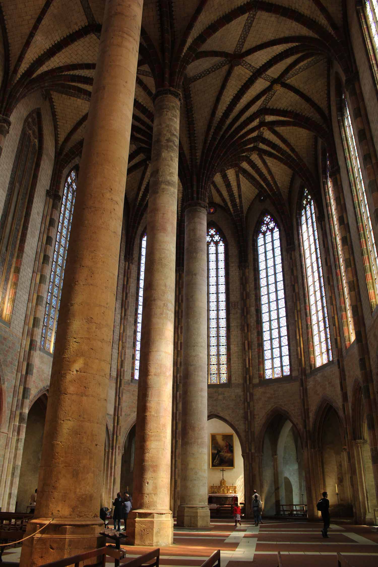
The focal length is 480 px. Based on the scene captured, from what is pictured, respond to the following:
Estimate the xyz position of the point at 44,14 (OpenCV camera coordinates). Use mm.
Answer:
(-4957, -9242, 16547)

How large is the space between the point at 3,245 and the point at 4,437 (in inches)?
262

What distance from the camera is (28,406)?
17.5 metres

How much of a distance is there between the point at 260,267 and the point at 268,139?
23.1ft

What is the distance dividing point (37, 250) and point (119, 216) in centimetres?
1318

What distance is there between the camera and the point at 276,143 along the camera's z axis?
76.7 ft

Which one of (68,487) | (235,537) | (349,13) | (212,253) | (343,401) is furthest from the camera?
(212,253)

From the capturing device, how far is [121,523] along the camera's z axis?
732 inches

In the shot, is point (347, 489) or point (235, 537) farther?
point (347, 489)

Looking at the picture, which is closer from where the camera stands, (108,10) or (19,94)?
(108,10)

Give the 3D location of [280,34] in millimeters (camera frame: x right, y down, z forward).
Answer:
(3467, -9436, 18281)

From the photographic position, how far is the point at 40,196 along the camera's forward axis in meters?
20.1

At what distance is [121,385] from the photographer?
79.7 feet

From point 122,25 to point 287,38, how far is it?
11.6 metres

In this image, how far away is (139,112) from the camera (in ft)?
69.6

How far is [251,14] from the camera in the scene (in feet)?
58.1

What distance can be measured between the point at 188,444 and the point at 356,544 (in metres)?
5.97

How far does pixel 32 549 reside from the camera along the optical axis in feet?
17.8

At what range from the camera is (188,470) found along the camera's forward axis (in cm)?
1479

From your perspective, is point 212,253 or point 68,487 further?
point 212,253

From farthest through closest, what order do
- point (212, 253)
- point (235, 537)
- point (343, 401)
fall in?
point (212, 253) → point (343, 401) → point (235, 537)

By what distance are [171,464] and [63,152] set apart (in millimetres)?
15191

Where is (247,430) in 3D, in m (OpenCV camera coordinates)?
(2.91, 7.29, 23.95)
